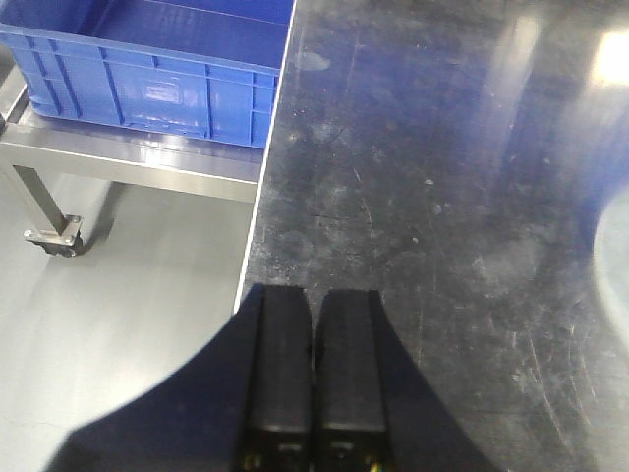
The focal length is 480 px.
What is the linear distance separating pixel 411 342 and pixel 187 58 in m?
0.52

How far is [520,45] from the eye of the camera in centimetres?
35.8

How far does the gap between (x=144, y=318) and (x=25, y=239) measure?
0.942ft

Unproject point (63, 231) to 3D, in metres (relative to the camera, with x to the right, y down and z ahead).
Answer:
(-0.494, 0.038, 1.003)

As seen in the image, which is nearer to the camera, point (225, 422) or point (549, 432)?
point (225, 422)

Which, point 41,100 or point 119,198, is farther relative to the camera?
point 119,198

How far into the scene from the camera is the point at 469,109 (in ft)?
1.03

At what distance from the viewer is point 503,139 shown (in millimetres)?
303

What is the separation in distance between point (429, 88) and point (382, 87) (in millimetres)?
32

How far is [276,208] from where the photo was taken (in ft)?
0.83

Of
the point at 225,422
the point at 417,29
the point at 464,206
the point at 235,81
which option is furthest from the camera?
the point at 235,81

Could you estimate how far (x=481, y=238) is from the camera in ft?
0.85

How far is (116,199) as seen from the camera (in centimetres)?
118.2

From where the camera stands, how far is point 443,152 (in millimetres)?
290

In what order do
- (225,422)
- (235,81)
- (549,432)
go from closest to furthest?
(225,422) → (549,432) → (235,81)

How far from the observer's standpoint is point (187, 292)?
42.26 inches

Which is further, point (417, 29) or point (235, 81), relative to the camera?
point (235, 81)

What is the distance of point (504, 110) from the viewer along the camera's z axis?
1.042 ft

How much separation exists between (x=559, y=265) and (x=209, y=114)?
576mm

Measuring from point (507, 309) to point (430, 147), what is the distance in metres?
0.10

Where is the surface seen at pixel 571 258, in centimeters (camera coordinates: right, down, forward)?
(14.1, 2.4, 25.9)

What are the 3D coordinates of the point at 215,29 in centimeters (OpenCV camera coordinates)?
(-16.7, -34.4, 92.0)

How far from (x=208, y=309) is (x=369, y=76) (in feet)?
2.73
